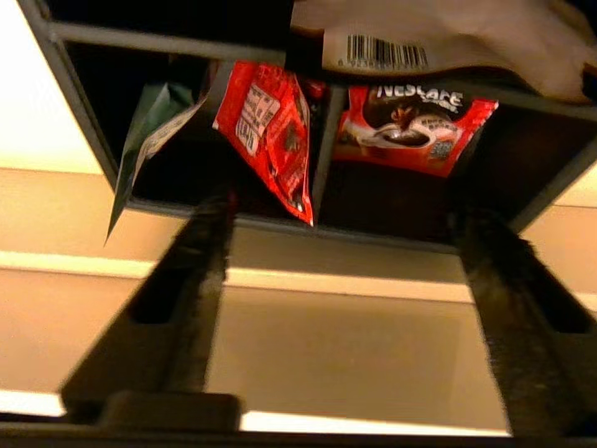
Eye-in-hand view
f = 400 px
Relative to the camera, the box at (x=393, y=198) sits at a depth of 19.5 cm.
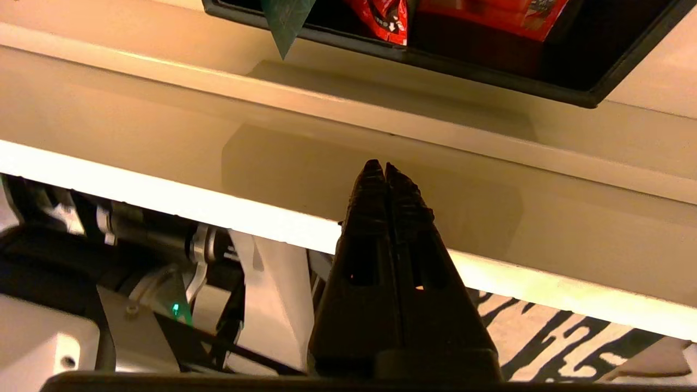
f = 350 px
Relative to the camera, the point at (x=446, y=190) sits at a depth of 15.3 cm.
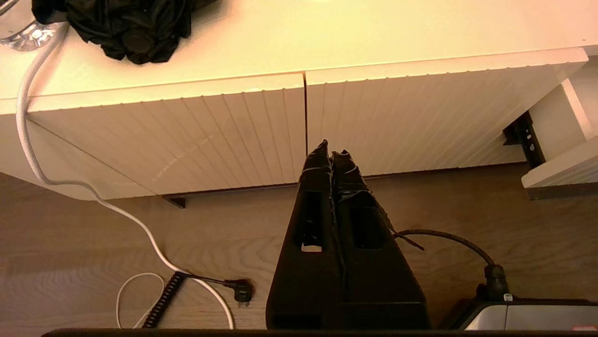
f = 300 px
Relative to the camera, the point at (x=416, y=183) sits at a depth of 117.6 cm.
